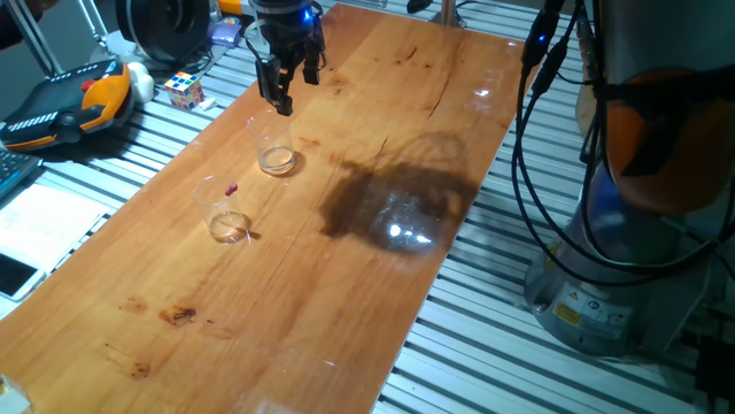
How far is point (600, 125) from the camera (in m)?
0.525
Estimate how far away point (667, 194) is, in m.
0.492
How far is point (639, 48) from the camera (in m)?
0.465
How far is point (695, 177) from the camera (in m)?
0.477
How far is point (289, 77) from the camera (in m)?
0.765
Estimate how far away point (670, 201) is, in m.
0.495
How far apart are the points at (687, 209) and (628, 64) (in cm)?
14.6
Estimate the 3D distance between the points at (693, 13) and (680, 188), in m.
0.152
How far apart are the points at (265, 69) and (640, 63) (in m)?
0.467
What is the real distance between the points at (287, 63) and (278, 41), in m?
0.040
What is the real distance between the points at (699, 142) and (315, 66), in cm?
55.4
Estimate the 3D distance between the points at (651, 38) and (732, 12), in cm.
5.9
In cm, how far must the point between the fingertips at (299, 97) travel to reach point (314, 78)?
4.4
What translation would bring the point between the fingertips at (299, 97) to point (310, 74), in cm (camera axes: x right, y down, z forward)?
1.7, -4.0, 1.4
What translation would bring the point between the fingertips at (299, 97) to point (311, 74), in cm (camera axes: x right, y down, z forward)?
1.9, -4.0, 1.3
